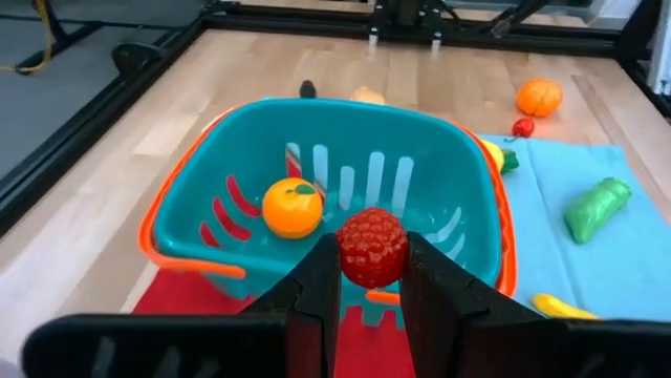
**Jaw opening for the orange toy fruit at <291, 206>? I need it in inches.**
2.0 inches.

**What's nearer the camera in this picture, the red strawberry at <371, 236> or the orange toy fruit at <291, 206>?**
The red strawberry.

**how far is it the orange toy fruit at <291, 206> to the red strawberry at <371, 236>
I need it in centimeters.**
19.1 centimeters.

